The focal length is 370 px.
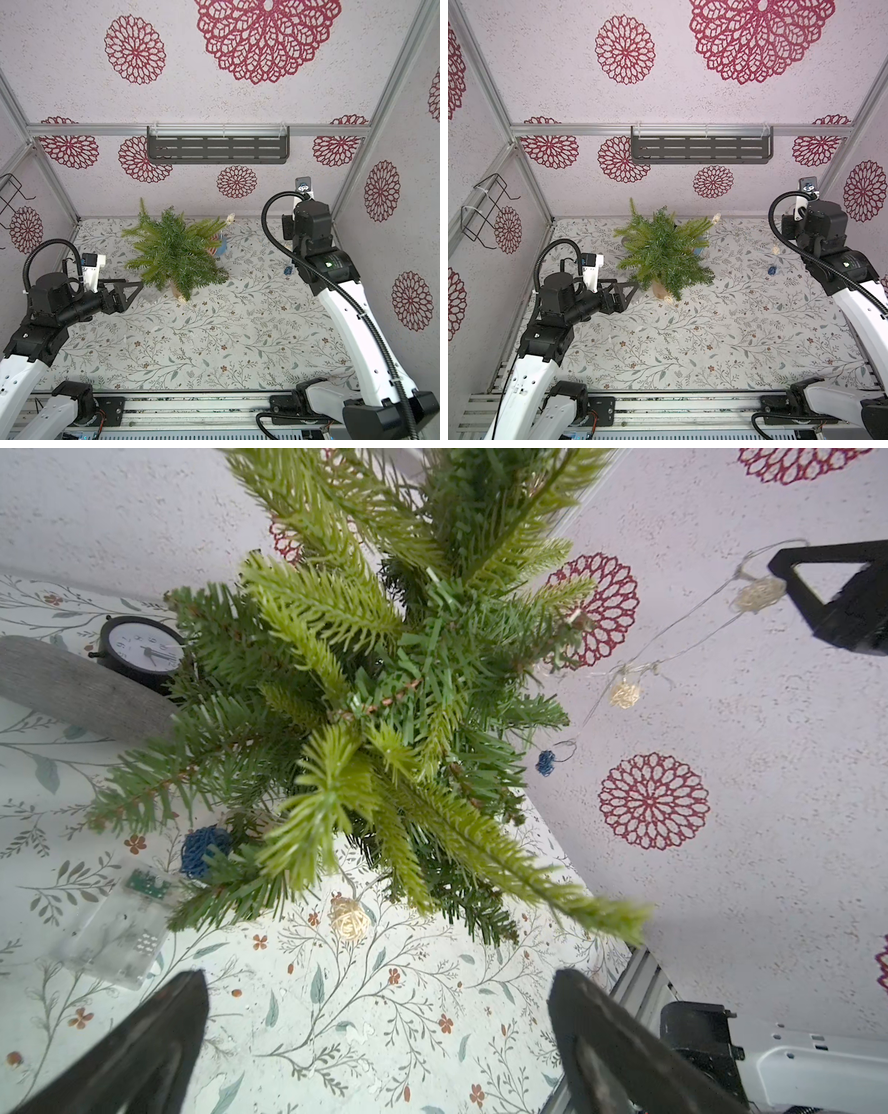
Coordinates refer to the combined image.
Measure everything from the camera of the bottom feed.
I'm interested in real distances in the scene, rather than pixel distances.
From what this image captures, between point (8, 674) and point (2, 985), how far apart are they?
9.20 inches

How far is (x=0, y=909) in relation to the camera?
213mm

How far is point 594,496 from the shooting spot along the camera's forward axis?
801 millimetres

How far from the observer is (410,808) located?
149 millimetres

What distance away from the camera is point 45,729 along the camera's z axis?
0.28 metres

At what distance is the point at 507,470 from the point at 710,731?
29.66 inches

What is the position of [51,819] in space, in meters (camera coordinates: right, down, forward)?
(-0.316, 0.029, 0.255)

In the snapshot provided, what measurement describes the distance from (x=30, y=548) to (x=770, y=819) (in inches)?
43.38

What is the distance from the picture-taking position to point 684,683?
0.75 m

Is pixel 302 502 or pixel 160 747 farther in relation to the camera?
pixel 160 747

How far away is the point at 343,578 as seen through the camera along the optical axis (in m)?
0.13

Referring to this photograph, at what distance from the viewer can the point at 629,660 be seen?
2.604ft

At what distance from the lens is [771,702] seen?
27.34 inches

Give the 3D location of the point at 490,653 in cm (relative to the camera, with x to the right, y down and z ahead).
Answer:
(1.8, -5.0, 16.0)

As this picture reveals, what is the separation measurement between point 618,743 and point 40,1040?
89.0cm

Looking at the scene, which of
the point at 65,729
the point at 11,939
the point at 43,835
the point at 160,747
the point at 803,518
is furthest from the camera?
the point at 803,518

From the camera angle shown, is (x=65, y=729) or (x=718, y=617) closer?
(x=65, y=729)

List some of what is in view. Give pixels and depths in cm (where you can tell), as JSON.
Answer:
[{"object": "black alarm clock", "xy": [144, 647], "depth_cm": 36.1}, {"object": "clear box", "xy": [124, 925]}, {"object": "blue ball", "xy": [204, 849]}, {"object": "cream ball", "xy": [349, 917], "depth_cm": 38.1}]
